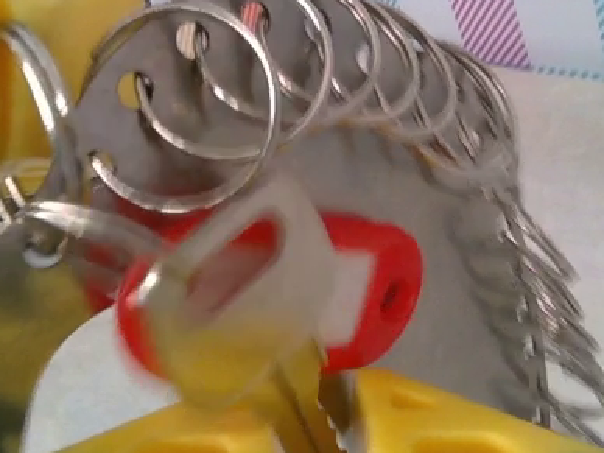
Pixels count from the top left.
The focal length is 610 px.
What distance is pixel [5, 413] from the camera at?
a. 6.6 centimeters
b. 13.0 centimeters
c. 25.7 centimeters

a

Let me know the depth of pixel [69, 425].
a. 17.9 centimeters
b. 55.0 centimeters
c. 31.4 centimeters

b

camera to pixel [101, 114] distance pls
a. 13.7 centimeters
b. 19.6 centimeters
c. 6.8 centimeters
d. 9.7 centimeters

c

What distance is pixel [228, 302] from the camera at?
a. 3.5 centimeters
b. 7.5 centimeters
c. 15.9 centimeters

b

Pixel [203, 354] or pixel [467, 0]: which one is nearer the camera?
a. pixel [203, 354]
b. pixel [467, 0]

a

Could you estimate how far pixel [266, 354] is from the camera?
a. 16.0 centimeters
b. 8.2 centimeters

b

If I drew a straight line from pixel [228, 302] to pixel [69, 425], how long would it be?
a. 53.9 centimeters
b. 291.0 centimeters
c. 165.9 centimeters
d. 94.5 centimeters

a

